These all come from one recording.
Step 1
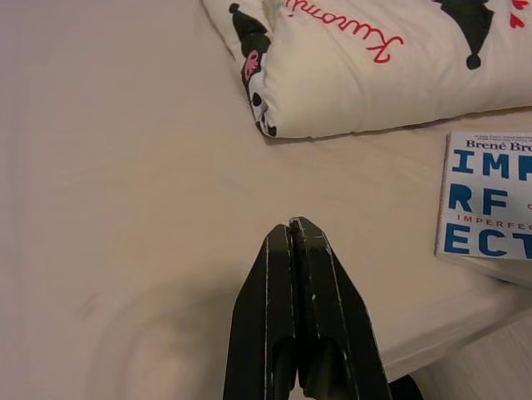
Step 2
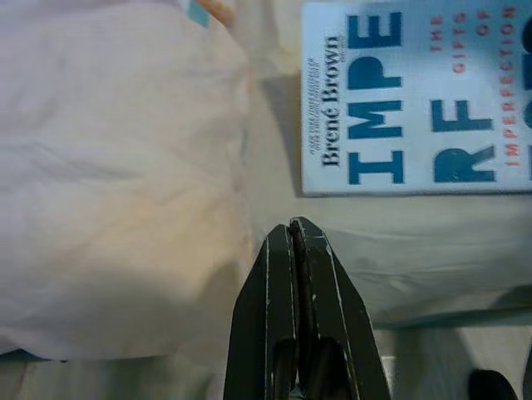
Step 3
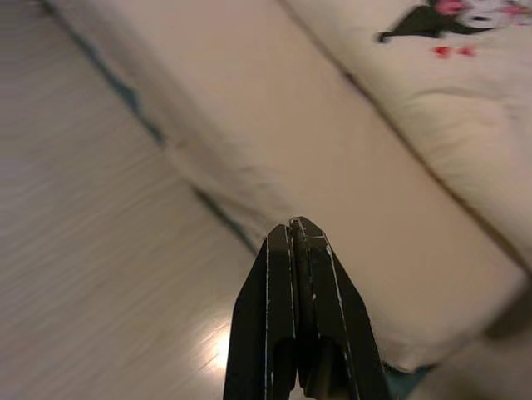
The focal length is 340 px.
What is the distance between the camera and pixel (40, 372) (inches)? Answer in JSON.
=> {"result_in": 29.7}
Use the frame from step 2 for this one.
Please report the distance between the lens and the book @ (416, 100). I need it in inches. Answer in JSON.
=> {"result_in": 9.6}
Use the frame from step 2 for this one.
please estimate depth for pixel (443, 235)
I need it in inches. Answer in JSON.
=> {"result_in": 9.6}
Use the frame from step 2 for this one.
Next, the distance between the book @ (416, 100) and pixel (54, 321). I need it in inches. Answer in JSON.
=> {"result_in": 10.3}
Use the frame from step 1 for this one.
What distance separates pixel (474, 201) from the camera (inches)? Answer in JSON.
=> {"result_in": 16.5}
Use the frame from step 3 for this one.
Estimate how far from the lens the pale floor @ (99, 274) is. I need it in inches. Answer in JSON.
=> {"result_in": 32.0}
